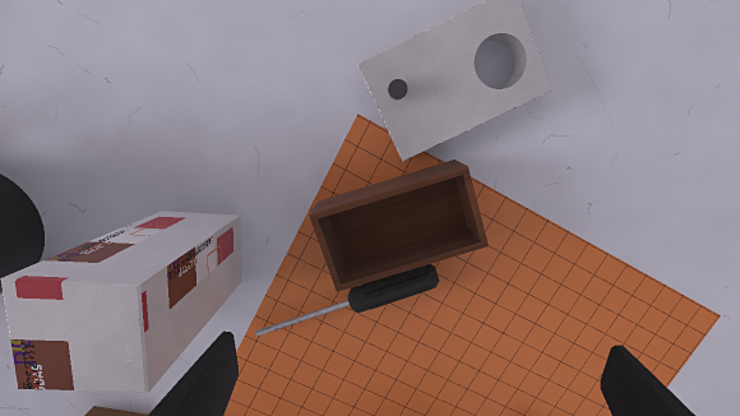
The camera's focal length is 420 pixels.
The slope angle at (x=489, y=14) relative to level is 0°.
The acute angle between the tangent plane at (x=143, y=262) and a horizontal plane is 90°.
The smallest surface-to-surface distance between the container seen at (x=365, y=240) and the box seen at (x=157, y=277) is 4.4 centimeters.
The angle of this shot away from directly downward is 12°.
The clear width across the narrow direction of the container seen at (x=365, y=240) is 3.5 centimeters.
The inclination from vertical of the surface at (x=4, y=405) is 90°.
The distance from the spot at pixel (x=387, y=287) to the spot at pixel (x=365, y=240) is 2.9 centimeters.
